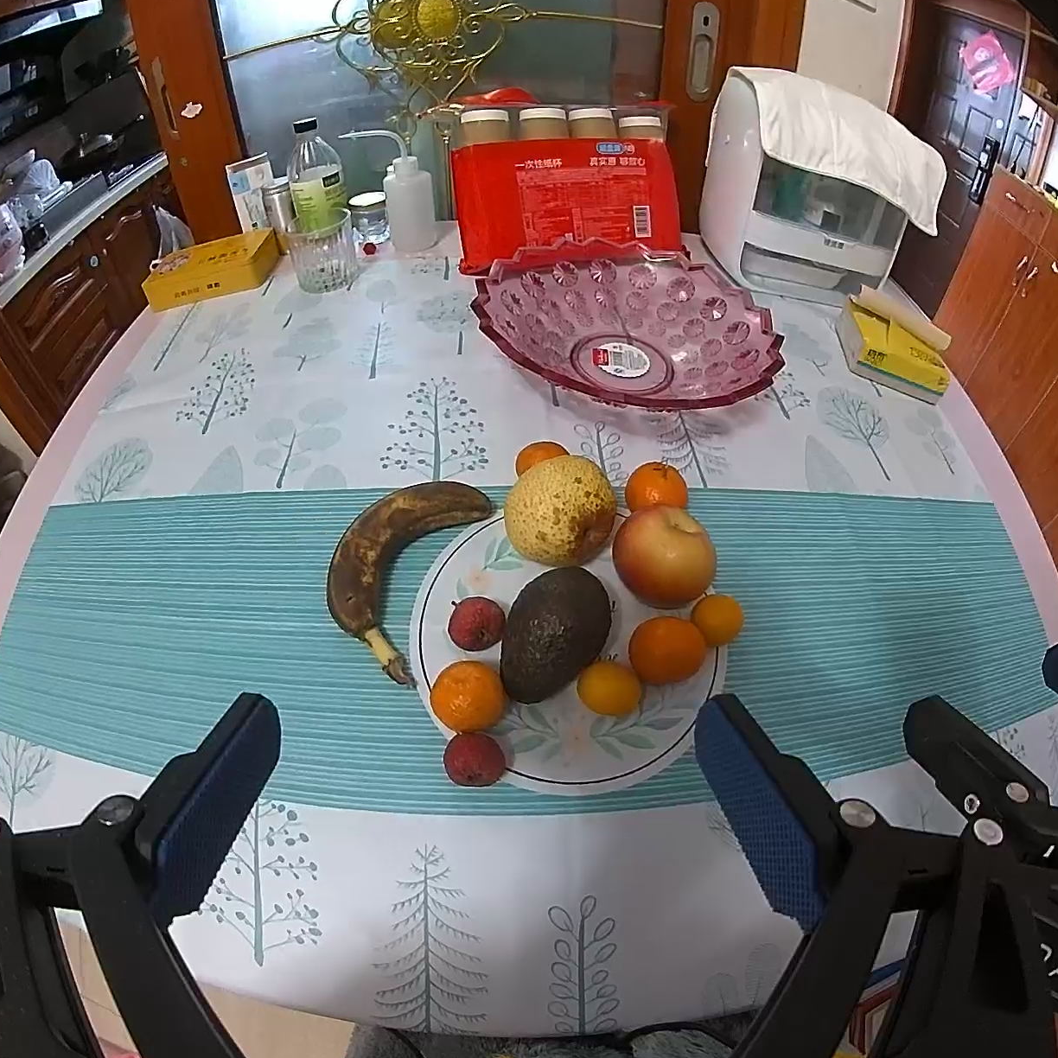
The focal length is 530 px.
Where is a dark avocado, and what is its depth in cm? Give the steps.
Position in the image: (560, 616)
Opposite edges: (500, 674), (603, 585)
Apparent span = sqrt((603 - 500)^2 + (674 - 585)^2) = 136 px
Physical span: about 7.7 cm
Depth = focal length * physical span / apparent span = 530 * 7.7 / 136 = 30.0 cm
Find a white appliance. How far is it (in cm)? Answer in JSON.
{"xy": [814, 188], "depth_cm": 41.5}
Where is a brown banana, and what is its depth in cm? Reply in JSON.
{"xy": [425, 507], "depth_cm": 35.5}
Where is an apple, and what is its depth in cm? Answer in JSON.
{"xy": [660, 550], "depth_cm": 30.0}
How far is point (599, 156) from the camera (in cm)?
47.6
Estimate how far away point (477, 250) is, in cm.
53.3
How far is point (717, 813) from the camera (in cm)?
26.3
